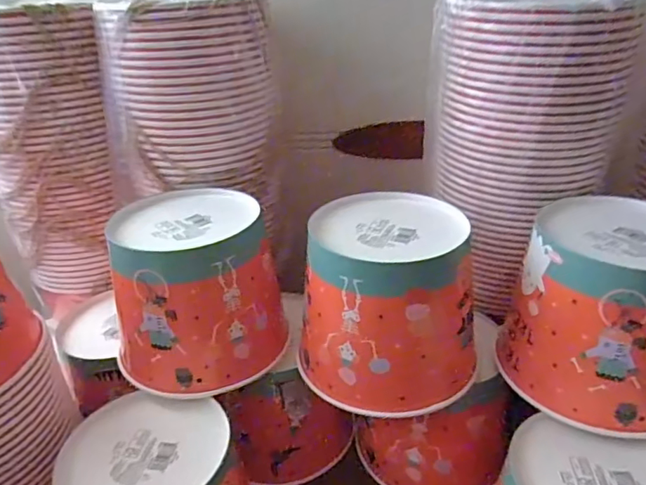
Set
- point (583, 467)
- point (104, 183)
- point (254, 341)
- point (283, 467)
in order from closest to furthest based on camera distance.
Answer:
point (583, 467)
point (254, 341)
point (283, 467)
point (104, 183)

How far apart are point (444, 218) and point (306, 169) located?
0.939ft

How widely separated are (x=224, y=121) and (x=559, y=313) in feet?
1.133

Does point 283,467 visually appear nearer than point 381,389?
No

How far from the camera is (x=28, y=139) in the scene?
1.746ft

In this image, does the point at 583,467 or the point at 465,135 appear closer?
the point at 583,467

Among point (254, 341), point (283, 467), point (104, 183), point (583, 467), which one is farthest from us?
point (104, 183)

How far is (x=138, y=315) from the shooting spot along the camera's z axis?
428mm

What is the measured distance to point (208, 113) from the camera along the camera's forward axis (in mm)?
501

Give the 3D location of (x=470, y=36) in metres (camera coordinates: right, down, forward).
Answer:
(0.124, -0.174, 0.430)

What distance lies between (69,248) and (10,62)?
0.210 metres

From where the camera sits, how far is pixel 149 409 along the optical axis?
1.449ft

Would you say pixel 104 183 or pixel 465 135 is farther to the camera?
pixel 104 183

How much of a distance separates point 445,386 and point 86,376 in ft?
1.167

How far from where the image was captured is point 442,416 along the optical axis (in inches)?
18.67

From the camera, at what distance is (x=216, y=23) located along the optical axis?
1.524 feet

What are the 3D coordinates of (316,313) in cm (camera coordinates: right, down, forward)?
(-0.5, 5.9, 42.0)

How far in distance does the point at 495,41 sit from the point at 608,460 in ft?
1.118

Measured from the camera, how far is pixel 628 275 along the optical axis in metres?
0.347

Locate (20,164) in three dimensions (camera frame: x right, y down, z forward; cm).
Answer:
(-32.2, -8.3, 54.4)

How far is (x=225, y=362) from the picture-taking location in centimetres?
44.4

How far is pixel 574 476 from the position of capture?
0.375 m

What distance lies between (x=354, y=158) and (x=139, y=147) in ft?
0.947
